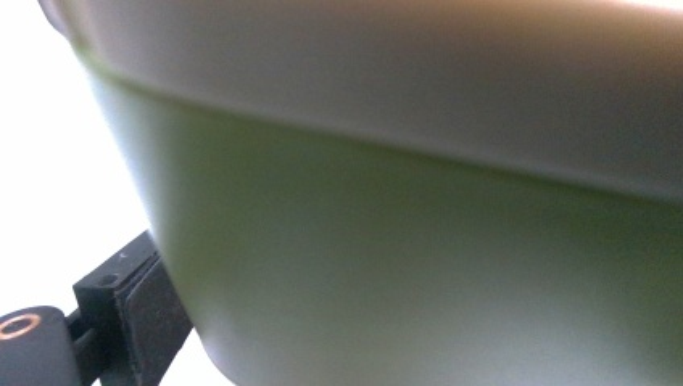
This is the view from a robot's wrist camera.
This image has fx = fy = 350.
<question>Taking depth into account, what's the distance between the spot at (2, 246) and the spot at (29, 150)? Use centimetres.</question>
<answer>It's about 5.6 centimetres.</answer>
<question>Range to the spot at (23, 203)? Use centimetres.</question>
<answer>I'd say 14.9 centimetres.</answer>
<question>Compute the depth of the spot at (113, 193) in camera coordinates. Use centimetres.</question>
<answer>I'd say 15.9 centimetres.</answer>
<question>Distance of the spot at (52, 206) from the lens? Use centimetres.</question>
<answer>The spot at (52, 206) sits about 15.1 centimetres away.</answer>
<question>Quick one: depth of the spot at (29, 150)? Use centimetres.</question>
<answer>Looks like 16.8 centimetres.</answer>
